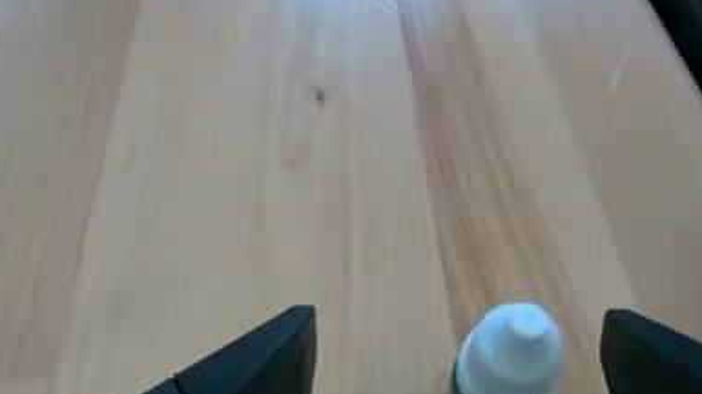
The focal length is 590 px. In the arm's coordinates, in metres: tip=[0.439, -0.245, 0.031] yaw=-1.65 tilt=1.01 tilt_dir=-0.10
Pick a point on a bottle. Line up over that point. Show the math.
Bottle: pixel (507, 380)
Going straight down, the gripper lands at: (450, 366)
Error right in the picture ≈ 0.007 m
Error up in the picture ≈ -0.012 m
Picture right, in the arm's axes = (cos(yaw), sin(yaw)) = (cos(-1.65), sin(-1.65)) = (-0.079, -0.997)
Picture up, in the arm's axes = (-sin(yaw), cos(yaw)) = (0.997, -0.079)
Move = error right · picture right + error up · picture up = 0.007 · (-0.079, -0.997) + (-0.012) · (0.997, -0.079) = (-0.013, -0.006) m
Goal = tip + move = (0.439, -0.245) + (-0.013, -0.006) = (0.426, -0.251) m
Distance to move = √((-0.013)² + (-0.006)²) = 0.014 m
Already lined up (within 0.02 m)? 0.014 < 0.02, so yes
